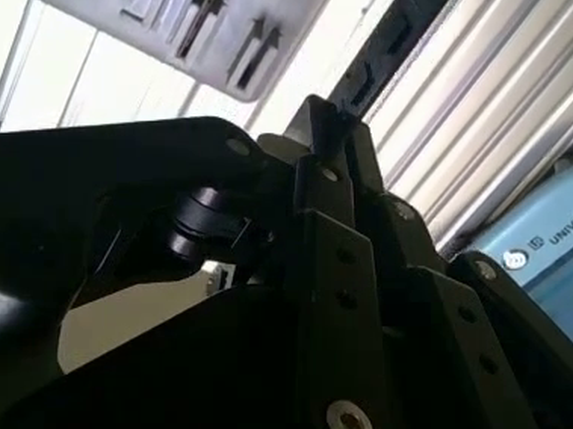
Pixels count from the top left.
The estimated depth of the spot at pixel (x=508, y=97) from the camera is 0.354 meters.
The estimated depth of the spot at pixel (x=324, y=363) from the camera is 0.070 meters.
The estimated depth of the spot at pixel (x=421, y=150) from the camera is 0.378 meters.
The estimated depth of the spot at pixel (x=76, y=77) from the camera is 0.353 meters.
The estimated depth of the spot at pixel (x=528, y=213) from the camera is 0.369 meters.
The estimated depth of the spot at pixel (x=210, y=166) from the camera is 0.103 meters.
